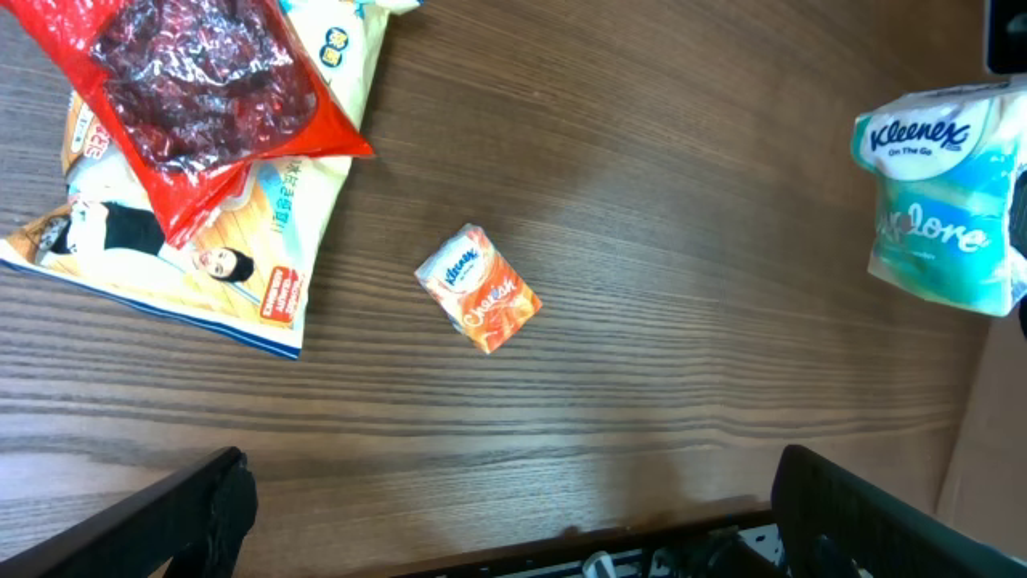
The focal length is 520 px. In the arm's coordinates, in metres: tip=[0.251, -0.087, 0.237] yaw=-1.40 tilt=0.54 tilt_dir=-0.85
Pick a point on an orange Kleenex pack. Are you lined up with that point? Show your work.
Orange Kleenex pack: at (469, 278)
Spot straight below the gripper: (324, 278)
Offset right in the picture ≈ 0.084 m
Offset up in the picture ≈ -0.002 m
Picture right, in the arm's axes = (cos(yaw), sin(yaw)) = (cos(-1.40), sin(-1.40)) = (0.170, -0.985)
Picture up, in the arm's axes = (-sin(yaw), cos(yaw)) = (0.985, 0.170)
Move = offset right × picture right + offset up × picture up = 0.084 × (0.170, -0.985) + (-0.002) × (0.985, 0.170) = (0.012, -0.083) m
Target = tip + move = (0.251, -0.087) + (0.012, -0.083) = (0.263, -0.170) m
Length of the move = √(0.012² + (-0.083)²) = 0.084 m
Lined up (within 0.02 m)? 0.084 ≥ 0.02, so no
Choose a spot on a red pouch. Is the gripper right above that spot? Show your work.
Red pouch: at (190, 73)
Spot straight below the gripper: (324, 278)
Offset right in the picture ≈ -0.057 m
Offset up in the picture ≈ 0.101 m
Picture right, in the arm's axes = (cos(yaw), sin(yaw)) = (cos(-1.40), sin(-1.40)) = (0.170, -0.985)
Picture up, in the arm's axes = (-sin(yaw), cos(yaw)) = (0.985, 0.170)
Move = offset right × picture right + offset up × picture up = -0.057 × (0.170, -0.985) + 0.101 × (0.985, 0.170) = (0.090, 0.073) m
Target = tip + move = (0.251, -0.087) + (0.090, 0.073) = (0.341, -0.014) m
Length of the move = √(0.090² + 0.073²) = 0.116 m
Lined up (within 0.02 m)? 0.116 ≥ 0.02, so no
